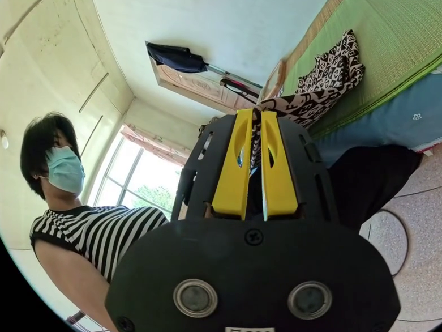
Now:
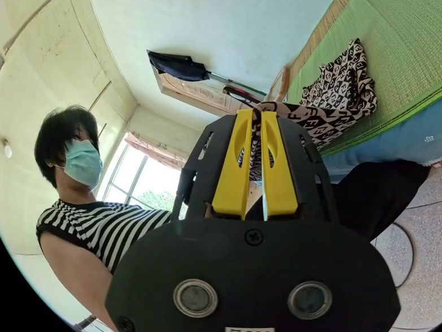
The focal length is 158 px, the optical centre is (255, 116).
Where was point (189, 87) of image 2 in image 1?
[186, 79]
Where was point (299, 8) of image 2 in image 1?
[297, 2]
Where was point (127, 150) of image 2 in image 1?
[122, 143]
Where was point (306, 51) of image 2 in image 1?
[303, 44]
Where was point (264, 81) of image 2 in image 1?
[261, 73]
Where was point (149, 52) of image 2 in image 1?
[148, 43]
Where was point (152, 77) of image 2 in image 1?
[149, 69]
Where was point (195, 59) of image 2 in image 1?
[193, 51]
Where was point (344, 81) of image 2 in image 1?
[337, 67]
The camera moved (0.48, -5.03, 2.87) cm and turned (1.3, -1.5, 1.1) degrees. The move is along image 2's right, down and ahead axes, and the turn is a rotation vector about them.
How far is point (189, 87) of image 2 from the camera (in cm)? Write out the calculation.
Same point in image 1: (186, 79)
Lens distortion: too large to triangulate
Depth ≈ 235.8 cm
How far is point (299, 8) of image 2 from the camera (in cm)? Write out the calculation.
Same point in image 1: (297, 2)
Lens distortion: too large to triangulate
Depth ≈ 104.1 cm
